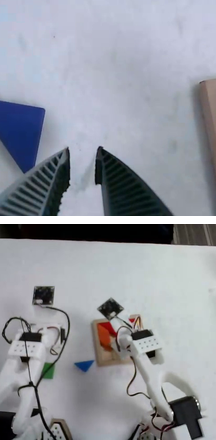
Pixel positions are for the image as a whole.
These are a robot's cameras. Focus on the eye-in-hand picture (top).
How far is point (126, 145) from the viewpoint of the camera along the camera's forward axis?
6.22 inches

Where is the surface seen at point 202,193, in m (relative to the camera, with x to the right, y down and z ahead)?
(0.062, 0.056, 0.163)

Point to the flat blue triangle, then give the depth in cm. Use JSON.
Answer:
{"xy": [14, 128], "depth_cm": 14.2}

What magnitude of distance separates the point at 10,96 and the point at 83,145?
2.26 inches

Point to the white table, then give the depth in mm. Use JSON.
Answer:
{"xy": [126, 41], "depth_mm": 165}

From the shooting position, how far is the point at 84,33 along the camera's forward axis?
0.16 meters

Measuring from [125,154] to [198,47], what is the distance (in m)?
0.09

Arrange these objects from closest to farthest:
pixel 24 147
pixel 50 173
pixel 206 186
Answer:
pixel 50 173
pixel 24 147
pixel 206 186

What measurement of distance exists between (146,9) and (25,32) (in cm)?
8.4

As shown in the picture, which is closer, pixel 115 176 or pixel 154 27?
pixel 115 176

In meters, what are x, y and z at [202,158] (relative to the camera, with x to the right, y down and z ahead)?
(0.062, 0.034, 0.165)

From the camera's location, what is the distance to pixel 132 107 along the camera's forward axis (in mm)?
161

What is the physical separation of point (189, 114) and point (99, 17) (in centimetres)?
8.9

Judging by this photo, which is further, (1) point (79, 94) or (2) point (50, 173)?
(1) point (79, 94)

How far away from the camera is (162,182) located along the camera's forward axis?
0.16 meters

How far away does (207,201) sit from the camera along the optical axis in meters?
0.16

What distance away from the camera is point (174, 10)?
0.17 m

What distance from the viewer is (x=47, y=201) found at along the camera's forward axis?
0.09m

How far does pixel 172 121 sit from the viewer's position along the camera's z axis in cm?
16.4
